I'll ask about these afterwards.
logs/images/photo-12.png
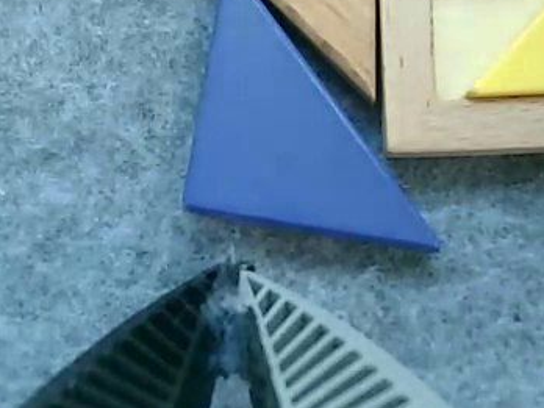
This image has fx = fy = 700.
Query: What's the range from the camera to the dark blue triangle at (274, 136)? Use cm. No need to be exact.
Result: ~12 centimeters
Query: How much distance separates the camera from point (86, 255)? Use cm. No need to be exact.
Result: ~13 centimeters
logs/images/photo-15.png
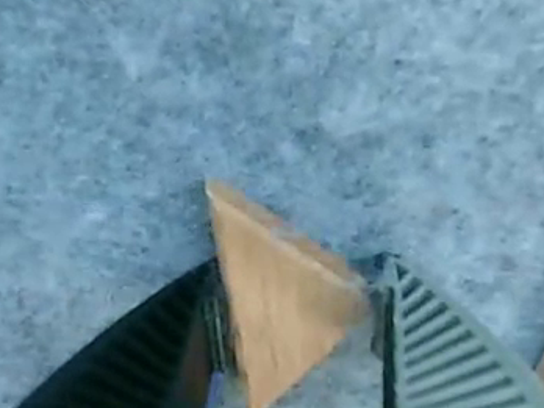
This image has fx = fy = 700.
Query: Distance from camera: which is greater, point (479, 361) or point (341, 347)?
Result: point (341, 347)
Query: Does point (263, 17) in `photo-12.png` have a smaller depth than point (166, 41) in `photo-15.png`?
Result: no
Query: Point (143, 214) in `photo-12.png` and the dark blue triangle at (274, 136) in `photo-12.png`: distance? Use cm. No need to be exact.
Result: ~3 centimeters
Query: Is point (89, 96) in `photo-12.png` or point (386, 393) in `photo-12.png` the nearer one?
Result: point (386, 393) in `photo-12.png`
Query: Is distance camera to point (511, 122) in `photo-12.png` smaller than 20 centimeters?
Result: yes
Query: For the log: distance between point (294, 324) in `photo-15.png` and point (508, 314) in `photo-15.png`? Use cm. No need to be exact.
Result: ~3 centimeters
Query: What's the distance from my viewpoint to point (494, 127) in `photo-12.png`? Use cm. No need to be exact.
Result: ~12 centimeters
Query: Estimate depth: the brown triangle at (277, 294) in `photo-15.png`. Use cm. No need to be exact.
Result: ~11 centimeters
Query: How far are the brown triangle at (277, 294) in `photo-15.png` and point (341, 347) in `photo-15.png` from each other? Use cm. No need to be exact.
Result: ~2 centimeters
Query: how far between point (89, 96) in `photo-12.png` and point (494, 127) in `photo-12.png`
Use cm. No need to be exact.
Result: ~8 centimeters
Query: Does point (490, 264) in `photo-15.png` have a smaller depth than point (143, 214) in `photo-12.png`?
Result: yes
